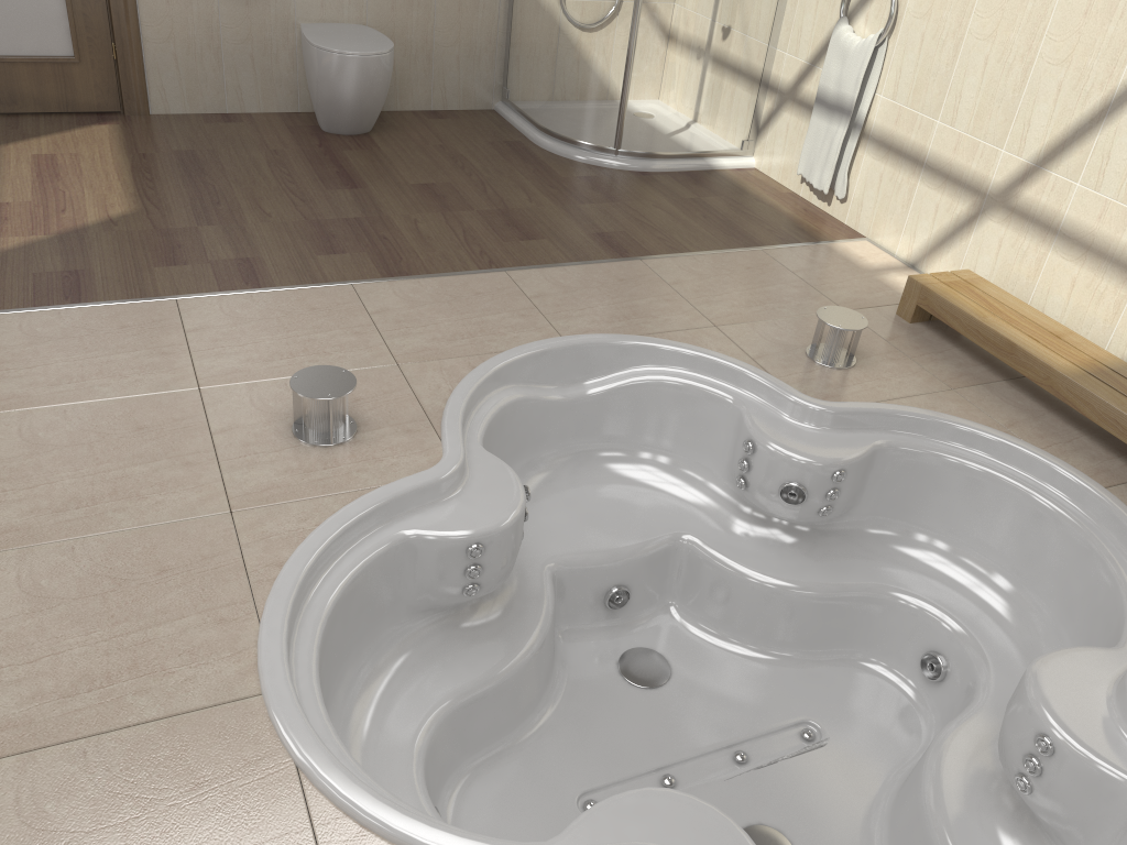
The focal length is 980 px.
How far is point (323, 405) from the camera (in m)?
2.206
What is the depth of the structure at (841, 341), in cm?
286.9
